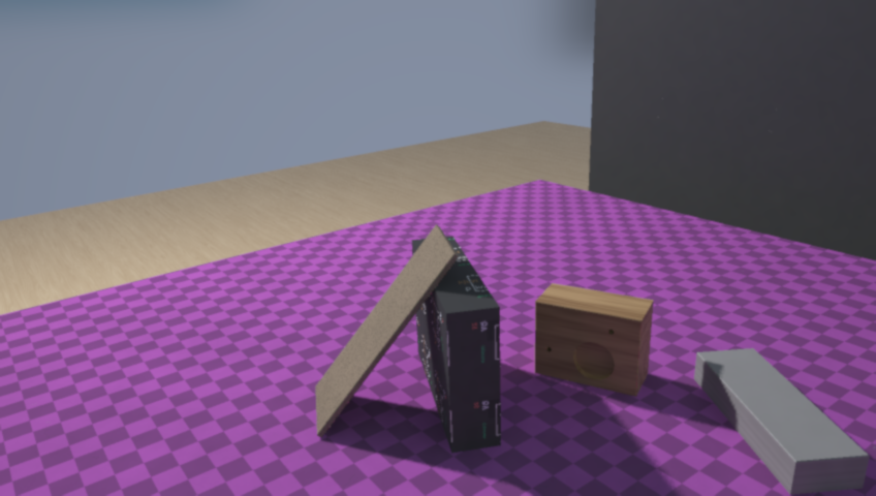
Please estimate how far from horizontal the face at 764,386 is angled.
~0°
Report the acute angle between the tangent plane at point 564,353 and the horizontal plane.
~90°
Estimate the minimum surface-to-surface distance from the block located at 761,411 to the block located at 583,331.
~32 millimetres
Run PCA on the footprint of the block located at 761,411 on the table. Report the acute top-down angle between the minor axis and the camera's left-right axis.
~3°
